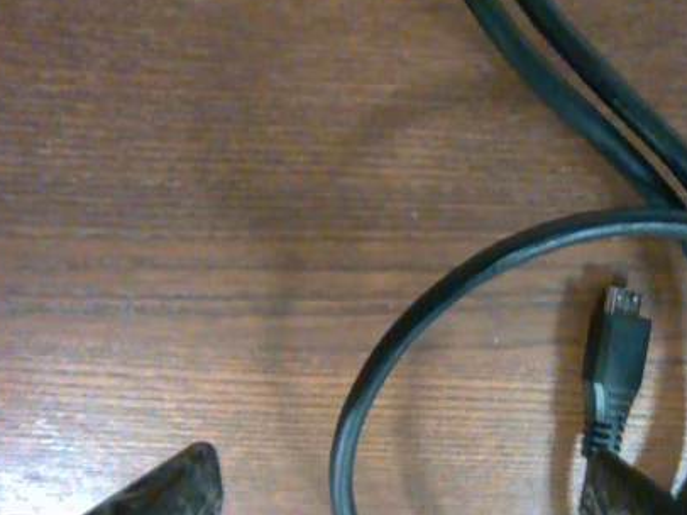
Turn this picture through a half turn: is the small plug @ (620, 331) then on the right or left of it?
Left.
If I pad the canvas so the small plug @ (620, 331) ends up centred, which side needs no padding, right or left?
Left.
